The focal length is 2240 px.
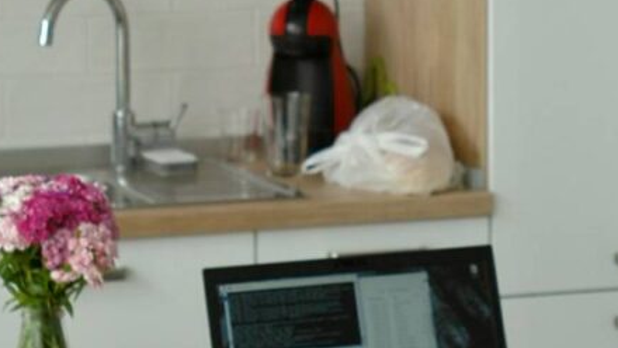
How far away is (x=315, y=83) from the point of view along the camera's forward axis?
4.52 metres

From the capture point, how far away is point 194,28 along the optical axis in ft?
15.3

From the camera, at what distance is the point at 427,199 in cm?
419

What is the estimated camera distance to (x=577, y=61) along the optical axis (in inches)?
169

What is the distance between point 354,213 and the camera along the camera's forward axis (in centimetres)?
415

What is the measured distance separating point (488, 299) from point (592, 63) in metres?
1.56

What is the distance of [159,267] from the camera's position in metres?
4.09

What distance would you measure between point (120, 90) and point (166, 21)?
0.76 feet

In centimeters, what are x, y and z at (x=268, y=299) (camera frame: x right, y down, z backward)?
(-5, 15, -274)

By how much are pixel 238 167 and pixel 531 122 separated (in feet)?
2.10

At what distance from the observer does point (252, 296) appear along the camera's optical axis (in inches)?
108

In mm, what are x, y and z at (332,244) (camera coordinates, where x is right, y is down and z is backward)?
(43, 132, -4166)

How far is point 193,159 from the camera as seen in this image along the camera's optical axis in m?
4.45

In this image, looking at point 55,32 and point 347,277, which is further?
point 55,32

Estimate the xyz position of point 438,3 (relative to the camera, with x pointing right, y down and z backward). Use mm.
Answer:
(255, -335, -4416)

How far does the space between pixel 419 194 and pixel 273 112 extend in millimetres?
407

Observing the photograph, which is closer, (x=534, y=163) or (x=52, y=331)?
(x=52, y=331)

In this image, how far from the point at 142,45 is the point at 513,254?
3.00ft

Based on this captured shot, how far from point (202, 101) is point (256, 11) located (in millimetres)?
218

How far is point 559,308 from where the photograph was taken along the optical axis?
4.32 m

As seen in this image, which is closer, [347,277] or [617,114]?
[347,277]
